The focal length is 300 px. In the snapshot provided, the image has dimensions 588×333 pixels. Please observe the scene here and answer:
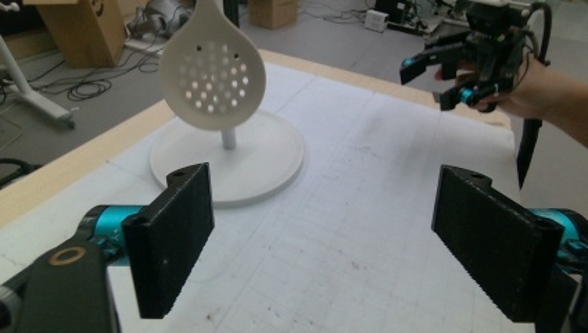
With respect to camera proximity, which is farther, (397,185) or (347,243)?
(397,185)

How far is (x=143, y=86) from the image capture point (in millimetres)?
1785

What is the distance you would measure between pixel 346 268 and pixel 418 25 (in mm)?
3104

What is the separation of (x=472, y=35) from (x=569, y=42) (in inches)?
133.85

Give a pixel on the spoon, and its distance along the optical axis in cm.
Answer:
(211,74), 30.8 cm

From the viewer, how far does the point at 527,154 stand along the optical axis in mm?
453

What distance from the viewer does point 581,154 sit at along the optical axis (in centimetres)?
153.9

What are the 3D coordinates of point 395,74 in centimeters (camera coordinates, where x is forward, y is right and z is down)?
(212.5, 72.0, -65.4)

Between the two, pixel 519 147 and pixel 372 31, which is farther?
pixel 372 31

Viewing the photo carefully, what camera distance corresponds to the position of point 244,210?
1.144 feet

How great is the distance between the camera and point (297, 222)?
0.34m

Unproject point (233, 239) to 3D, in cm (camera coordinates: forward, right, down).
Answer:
(31.9, -6.4, 7.7)

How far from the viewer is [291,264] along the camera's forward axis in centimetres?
30.1

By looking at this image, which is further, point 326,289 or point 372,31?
point 372,31

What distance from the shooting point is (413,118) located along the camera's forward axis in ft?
1.72

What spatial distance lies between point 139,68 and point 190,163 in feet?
6.22

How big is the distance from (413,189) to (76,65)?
2.24 m

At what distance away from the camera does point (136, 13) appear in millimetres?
2313
